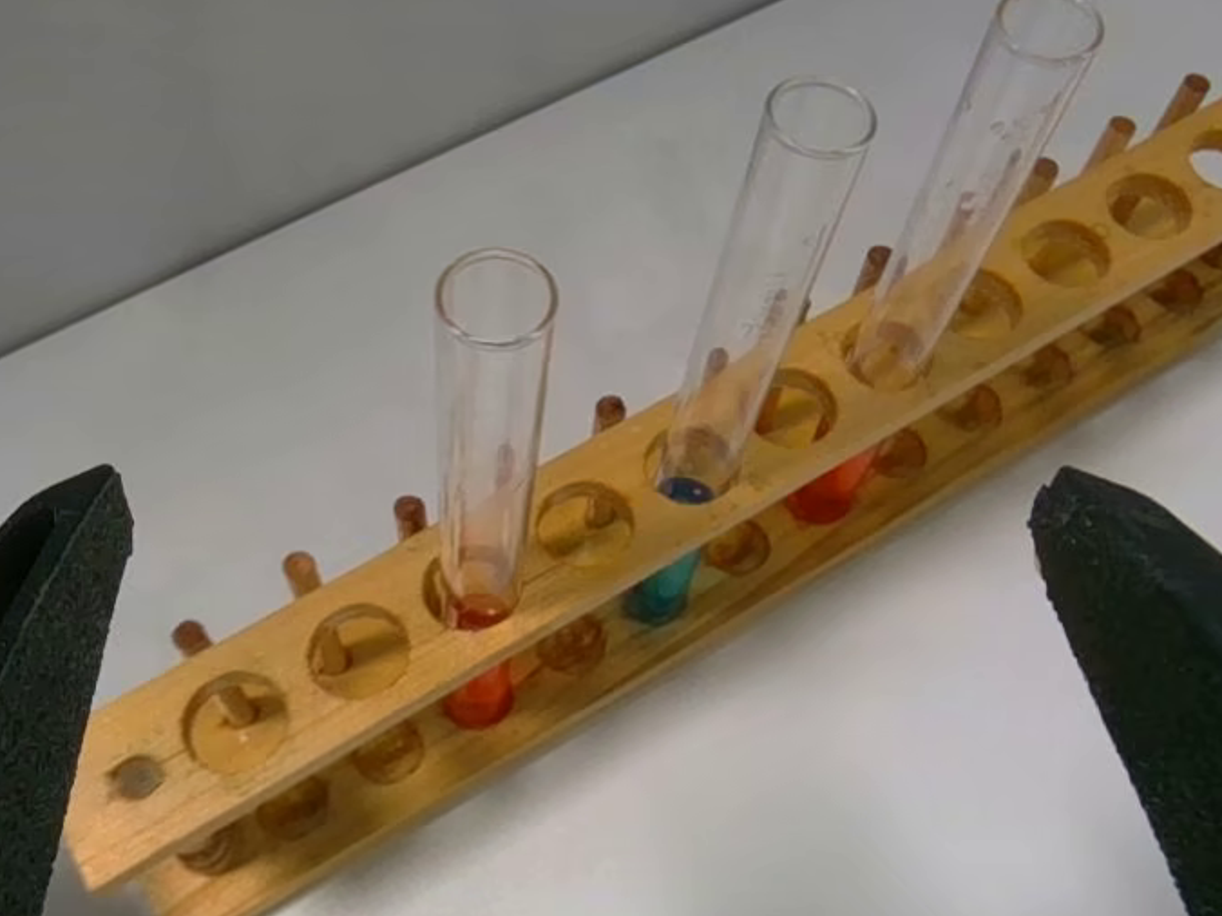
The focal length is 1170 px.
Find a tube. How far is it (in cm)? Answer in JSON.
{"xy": [493, 294], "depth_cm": 17.7}
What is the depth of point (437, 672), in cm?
25.5
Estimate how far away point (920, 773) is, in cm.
32.8
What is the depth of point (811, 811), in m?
0.324
